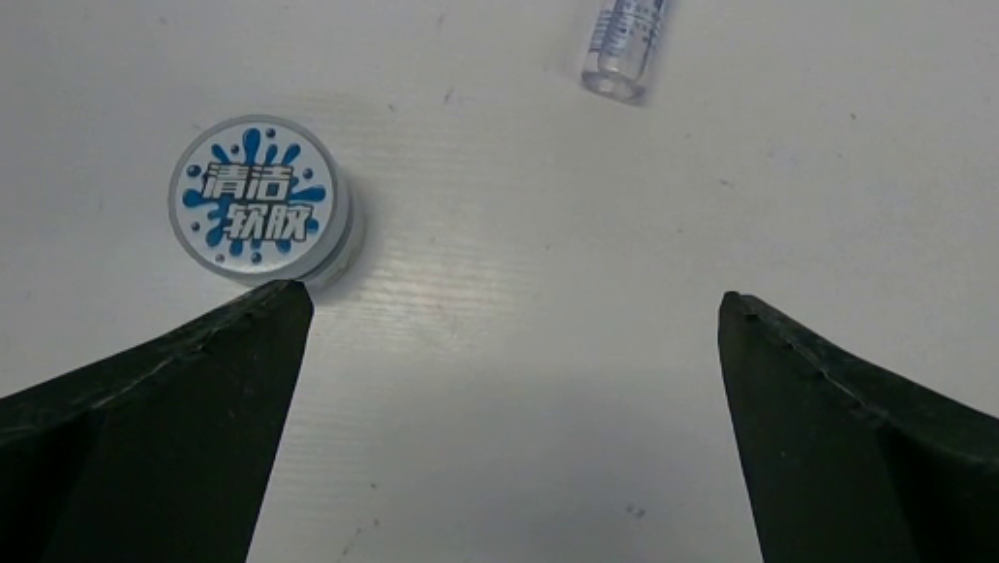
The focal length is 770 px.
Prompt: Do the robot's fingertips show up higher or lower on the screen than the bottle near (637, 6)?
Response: The robot's fingertips are lower in the picture.

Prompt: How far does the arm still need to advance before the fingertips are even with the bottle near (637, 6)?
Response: Ignoring sideways offset, the bottle near (637, 6) is ahead of the fingertips along the approach axis by 8.7 in.

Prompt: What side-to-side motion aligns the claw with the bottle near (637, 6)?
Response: In the left-right direction, the bottle near (637, 6) is displaced from the claw by 2.0 in right.

